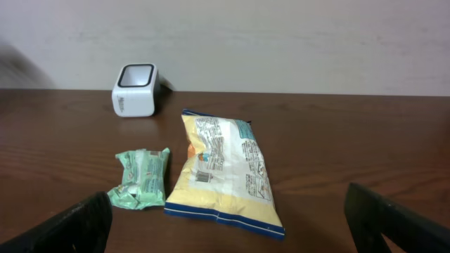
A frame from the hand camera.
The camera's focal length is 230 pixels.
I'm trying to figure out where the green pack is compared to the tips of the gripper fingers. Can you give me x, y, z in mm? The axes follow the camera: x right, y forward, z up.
(-103, 181, -49)
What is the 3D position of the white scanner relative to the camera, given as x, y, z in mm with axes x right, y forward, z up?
(-183, 483, 81)
